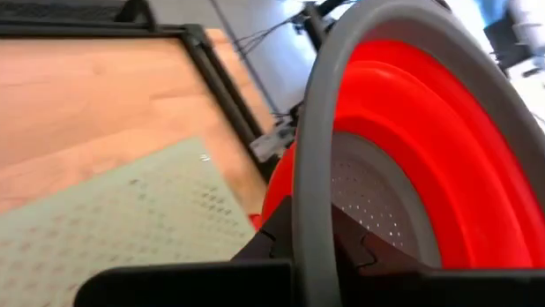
camera range to the point at (202, 109): 591 millimetres
the point at (414, 83) distance from viewpoint: 166 millimetres
the point at (63, 247) camera distance: 200 millimetres
the point at (468, 131) depth: 173 millimetres
